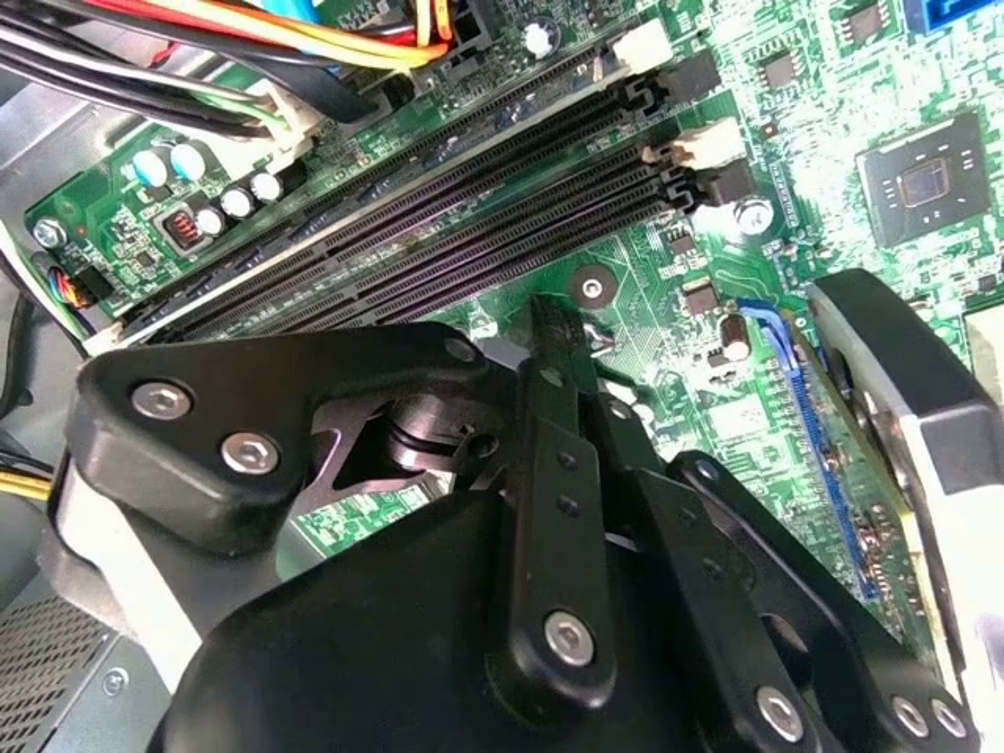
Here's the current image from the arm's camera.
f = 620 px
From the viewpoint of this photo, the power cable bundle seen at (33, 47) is 8 centimetres away.
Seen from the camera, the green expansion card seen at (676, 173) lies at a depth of 12 centimetres.
